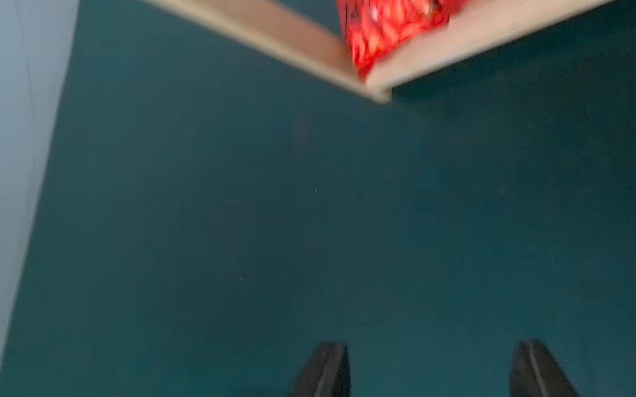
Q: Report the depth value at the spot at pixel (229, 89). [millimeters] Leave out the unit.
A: 397
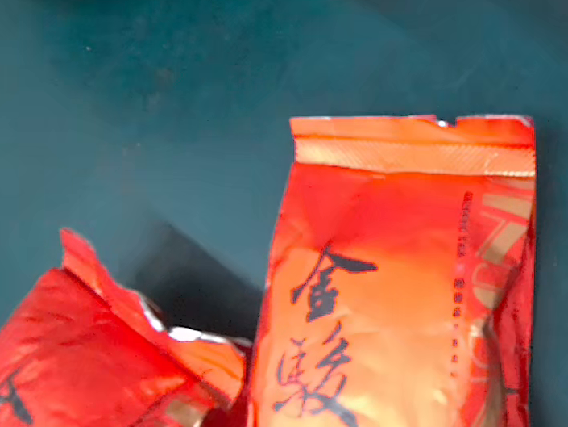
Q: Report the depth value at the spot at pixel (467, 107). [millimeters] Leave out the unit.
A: 131
